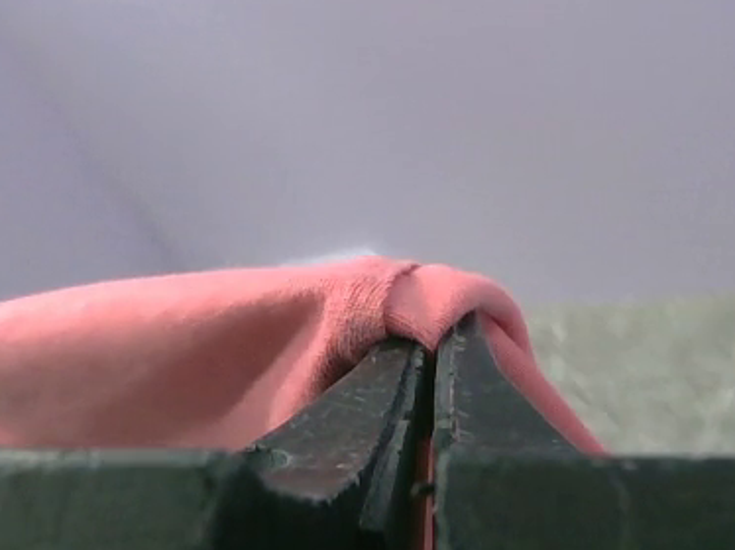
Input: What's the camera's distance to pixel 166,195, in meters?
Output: 1.109 metres
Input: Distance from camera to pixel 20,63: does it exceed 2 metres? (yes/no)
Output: No
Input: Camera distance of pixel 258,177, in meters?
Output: 1.011 metres
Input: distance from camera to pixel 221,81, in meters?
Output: 0.928 metres
